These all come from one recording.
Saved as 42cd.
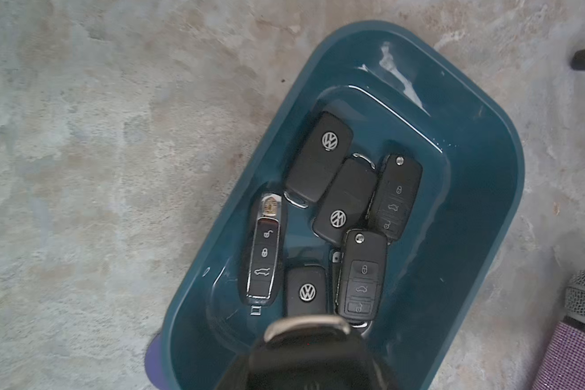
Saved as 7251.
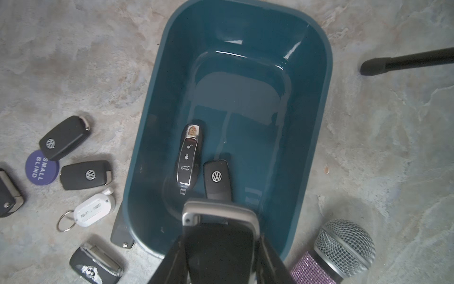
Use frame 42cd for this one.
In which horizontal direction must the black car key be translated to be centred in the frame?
Left.
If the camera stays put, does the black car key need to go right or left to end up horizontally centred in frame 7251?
Right.
